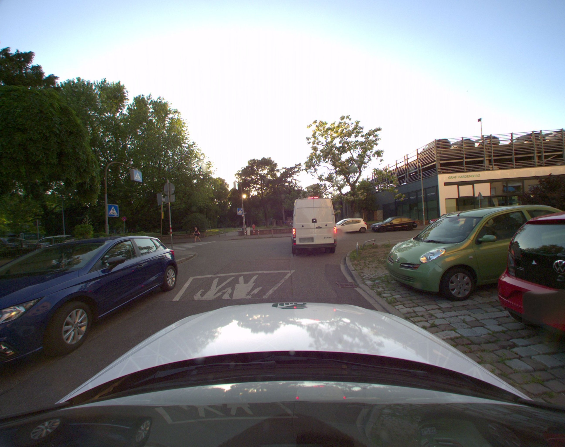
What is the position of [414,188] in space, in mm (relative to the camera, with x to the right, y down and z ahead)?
(17236, -4524, 28562)

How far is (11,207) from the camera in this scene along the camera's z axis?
308 inches

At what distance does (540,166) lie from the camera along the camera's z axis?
23.3 metres

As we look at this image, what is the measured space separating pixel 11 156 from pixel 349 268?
9551 millimetres

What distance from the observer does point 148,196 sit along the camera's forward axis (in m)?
29.3

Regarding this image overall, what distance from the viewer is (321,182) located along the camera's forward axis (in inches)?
932

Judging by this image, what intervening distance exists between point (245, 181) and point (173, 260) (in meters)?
36.5

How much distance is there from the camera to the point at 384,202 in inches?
1459

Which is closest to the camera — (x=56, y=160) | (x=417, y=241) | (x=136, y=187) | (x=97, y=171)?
(x=417, y=241)

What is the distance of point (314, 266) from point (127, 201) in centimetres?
2919

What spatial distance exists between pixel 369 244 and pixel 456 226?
740 cm

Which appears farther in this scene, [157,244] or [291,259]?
[291,259]

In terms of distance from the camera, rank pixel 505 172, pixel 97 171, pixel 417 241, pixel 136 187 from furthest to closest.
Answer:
pixel 136 187 > pixel 505 172 > pixel 97 171 > pixel 417 241

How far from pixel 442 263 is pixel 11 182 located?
1137 cm

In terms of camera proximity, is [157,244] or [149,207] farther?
[149,207]

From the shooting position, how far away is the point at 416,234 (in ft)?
17.2

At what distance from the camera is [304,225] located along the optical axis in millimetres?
9208

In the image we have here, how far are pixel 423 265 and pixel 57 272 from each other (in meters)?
5.77

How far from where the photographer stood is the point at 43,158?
5.81m

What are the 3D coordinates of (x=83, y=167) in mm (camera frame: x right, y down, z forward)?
(-6343, -1696, 6595)

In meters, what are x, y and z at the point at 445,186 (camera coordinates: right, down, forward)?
(18.07, -3.98, 24.00)

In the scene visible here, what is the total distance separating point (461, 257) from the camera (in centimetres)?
377
